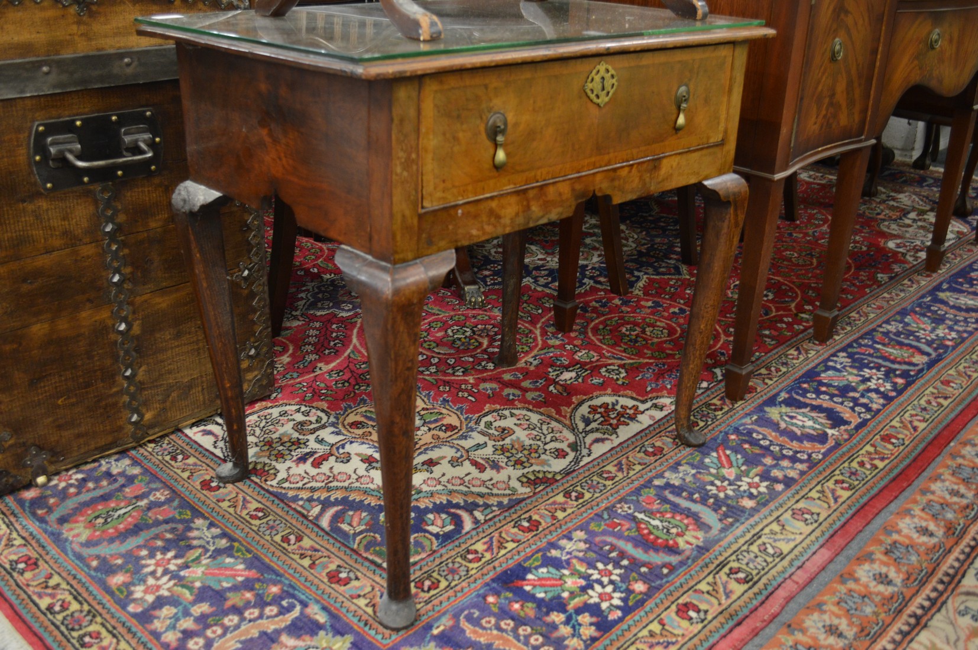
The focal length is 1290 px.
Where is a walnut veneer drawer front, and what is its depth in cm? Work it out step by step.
Pixel: (563, 118)
Endpoints: (423, 148), (728, 86)
Span in pixels = sqrt((728 - 423)^2 + (148 - 86)^2) = 311 px
Physical span: about 41.0 cm
Depth = focal length * physical span / span in pixels = 1290 * 41.0 / 311 = 170.1 cm
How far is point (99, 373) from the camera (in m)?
2.07
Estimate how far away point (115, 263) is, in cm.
203.8
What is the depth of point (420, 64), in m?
1.50
